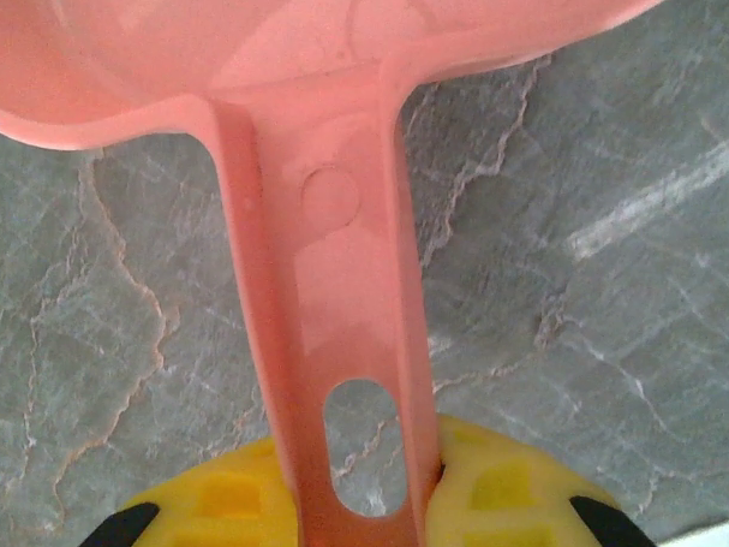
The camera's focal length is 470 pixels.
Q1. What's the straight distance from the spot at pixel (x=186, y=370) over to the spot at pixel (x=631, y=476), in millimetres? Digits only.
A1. 122

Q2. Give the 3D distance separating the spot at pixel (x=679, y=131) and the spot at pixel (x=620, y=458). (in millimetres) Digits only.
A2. 78

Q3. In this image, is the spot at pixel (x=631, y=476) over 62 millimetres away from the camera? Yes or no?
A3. Yes

